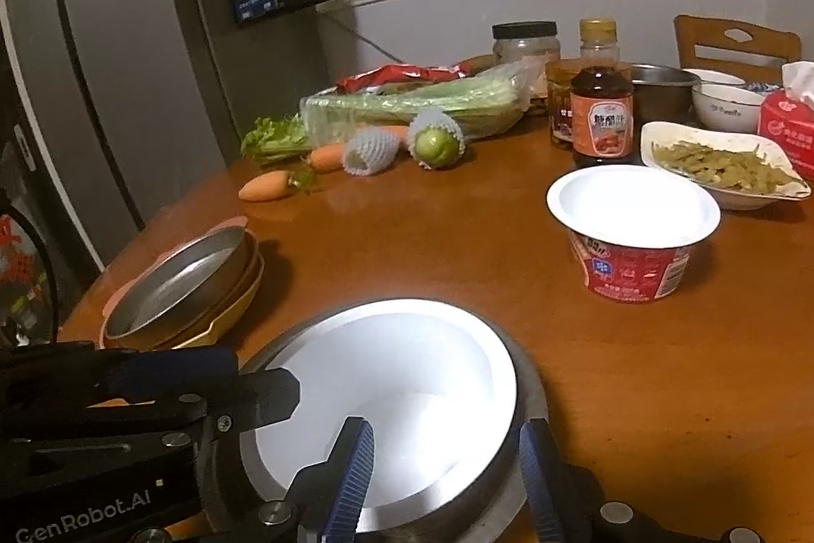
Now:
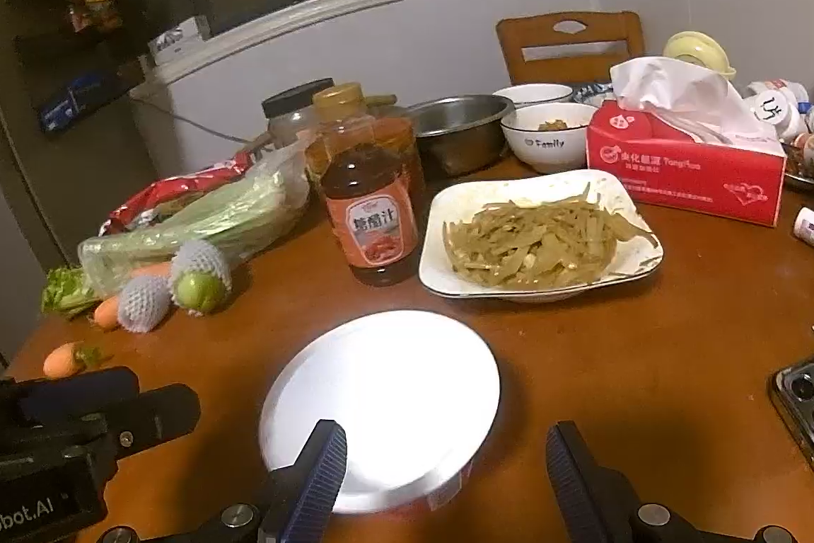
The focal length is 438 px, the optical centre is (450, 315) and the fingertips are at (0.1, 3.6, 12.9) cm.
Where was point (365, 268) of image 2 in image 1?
[590, 157]
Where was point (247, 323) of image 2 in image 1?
[477, 181]
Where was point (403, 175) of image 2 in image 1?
[630, 97]
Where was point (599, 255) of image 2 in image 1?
[764, 189]
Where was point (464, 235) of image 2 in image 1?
[666, 154]
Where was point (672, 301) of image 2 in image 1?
[812, 233]
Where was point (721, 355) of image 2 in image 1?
out of view
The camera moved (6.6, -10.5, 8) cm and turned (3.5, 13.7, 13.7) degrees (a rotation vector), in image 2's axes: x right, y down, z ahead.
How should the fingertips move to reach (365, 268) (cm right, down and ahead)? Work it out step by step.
Match in image 1: (590, 157)
Lens distortion: too large to triangulate
Depth by eye ≈ 32.4 cm
Right of the camera ≈ -6.4 cm
Down from the camera ≈ -3.6 cm
Offset = (right, down, depth) − fingertips = (-6.4, -3.6, 32.4) − (0.1, 3.6, 12.9) = (-6.5, -7.2, 19.5) cm
Is that point where the fingertips would close? no
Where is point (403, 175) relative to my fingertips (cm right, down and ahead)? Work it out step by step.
Match in image 1: (630, 97)
Lens distortion: too large to triangulate
Depth by eye ≈ 30.1 cm
Right of the camera ≈ -3.4 cm
Down from the camera ≈ -10.0 cm
Offset = (right, down, depth) − fingertips = (-3.4, -10.0, 30.1) − (0.1, 3.6, 12.9) = (-3.5, -13.6, 17.2) cm
Is that point where the fingertips would close? no
